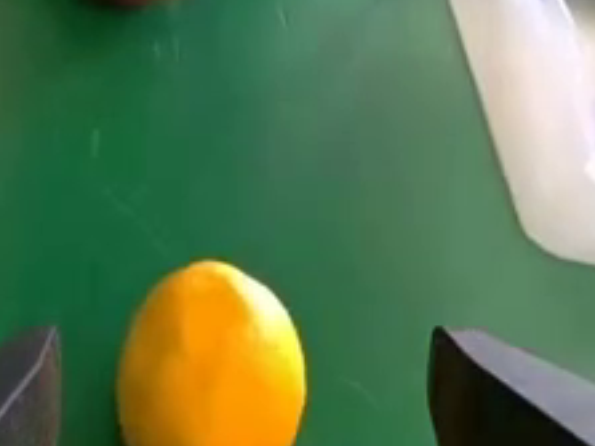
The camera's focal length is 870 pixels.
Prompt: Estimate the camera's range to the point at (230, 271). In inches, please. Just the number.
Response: 9.5

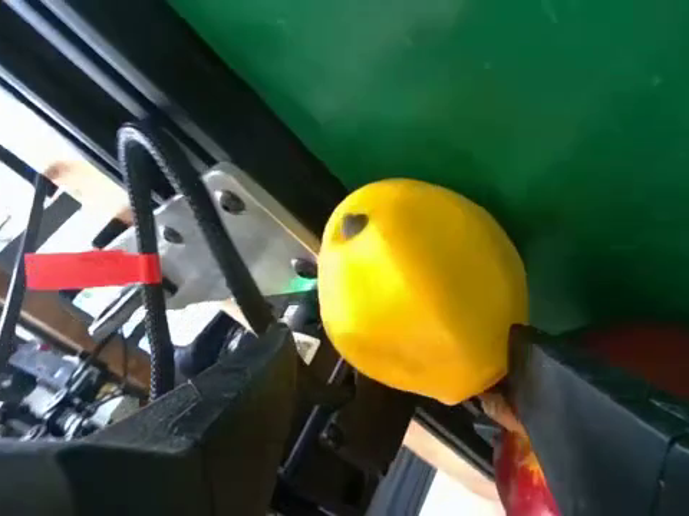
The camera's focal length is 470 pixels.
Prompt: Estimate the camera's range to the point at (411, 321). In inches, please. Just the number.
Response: 4.1

